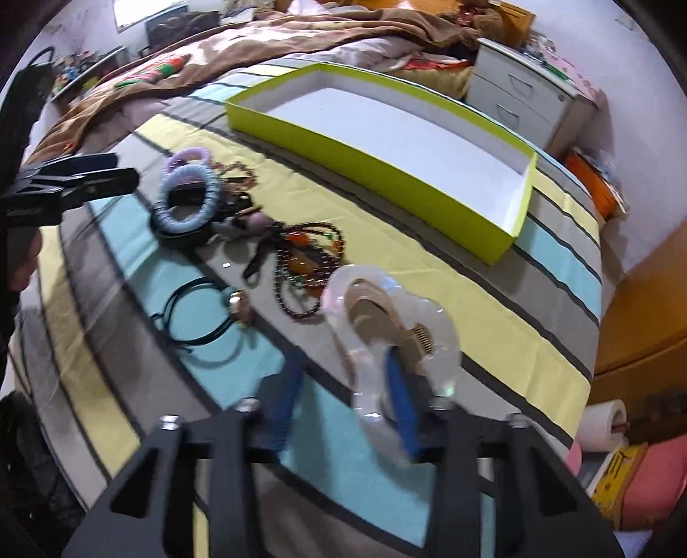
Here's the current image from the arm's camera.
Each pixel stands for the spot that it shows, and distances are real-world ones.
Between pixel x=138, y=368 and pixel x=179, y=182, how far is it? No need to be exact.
13 cm.
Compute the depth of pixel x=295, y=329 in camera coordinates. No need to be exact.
14 cm.
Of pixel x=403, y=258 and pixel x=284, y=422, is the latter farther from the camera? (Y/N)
N.
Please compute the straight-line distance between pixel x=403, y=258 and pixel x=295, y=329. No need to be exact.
8 cm.
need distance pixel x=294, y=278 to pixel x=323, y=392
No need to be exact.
6 cm.
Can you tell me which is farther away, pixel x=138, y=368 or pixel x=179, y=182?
Pixel x=179, y=182.
